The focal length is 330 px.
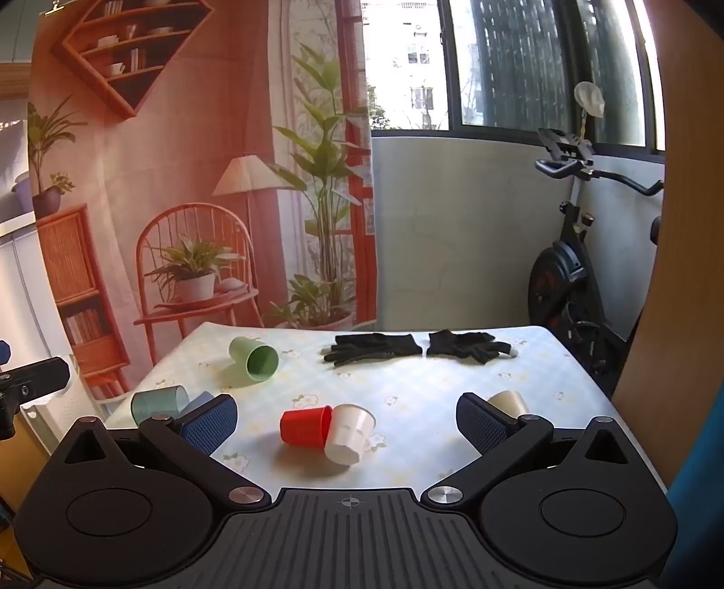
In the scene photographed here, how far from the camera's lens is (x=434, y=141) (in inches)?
53.95

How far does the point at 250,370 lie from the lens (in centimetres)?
63.3

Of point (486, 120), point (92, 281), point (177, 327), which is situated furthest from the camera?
point (486, 120)

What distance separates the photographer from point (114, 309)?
93.9 centimetres

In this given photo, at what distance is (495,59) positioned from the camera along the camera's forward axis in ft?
4.125

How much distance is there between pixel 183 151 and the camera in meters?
0.885

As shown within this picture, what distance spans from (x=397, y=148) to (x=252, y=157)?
709mm

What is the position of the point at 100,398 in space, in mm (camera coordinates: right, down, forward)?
(-933, 313, 1001)

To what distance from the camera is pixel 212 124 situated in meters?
0.895

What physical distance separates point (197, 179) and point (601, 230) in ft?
5.390

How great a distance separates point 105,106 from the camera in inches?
27.12

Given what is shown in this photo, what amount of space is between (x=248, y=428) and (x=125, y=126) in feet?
3.148

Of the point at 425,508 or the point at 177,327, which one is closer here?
the point at 425,508

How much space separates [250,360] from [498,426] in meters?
0.600

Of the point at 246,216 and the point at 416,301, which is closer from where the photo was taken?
the point at 246,216

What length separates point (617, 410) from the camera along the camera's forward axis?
456 mm

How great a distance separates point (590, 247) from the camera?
49.86 inches

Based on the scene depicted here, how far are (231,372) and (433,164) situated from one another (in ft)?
4.197

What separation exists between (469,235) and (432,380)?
1158 millimetres

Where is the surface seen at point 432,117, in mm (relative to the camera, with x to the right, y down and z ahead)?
(422, -983, 1439)

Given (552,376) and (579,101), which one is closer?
(552,376)

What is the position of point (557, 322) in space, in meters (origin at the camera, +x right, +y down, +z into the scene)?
(0.866, 0.027, 1.203)

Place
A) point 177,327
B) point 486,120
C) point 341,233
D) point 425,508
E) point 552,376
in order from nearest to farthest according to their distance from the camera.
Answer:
point 425,508
point 552,376
point 177,327
point 341,233
point 486,120
